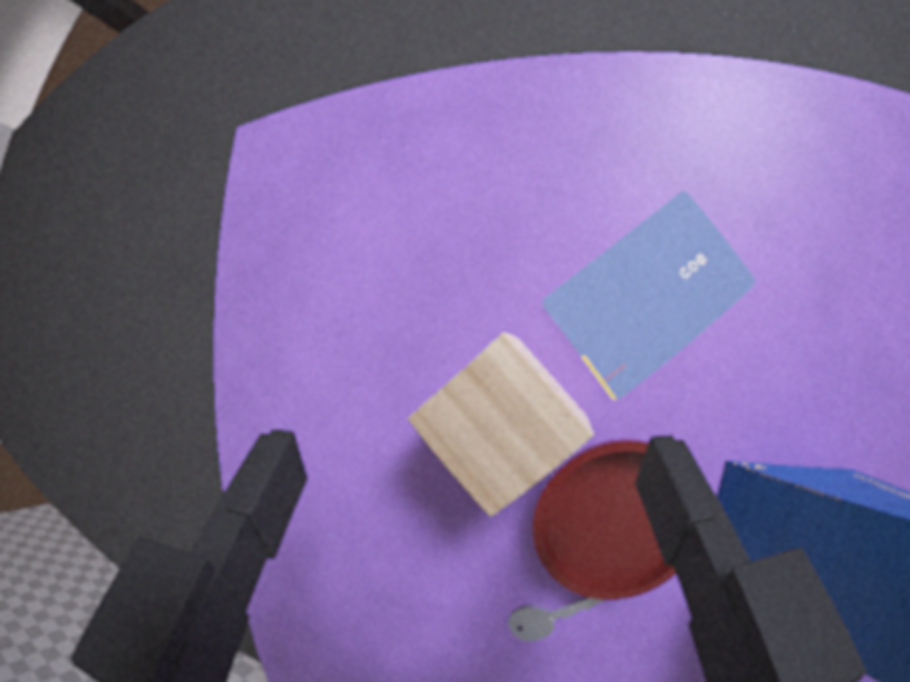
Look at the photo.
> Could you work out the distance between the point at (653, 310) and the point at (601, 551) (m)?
0.11
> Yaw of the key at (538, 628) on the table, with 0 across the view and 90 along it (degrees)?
26
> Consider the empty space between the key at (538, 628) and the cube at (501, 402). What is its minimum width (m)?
0.07
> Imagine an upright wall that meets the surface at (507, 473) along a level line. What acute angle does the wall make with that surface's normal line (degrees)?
0
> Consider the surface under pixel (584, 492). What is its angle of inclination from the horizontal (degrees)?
0
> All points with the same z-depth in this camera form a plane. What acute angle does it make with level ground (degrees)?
15
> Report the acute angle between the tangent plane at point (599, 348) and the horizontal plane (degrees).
0
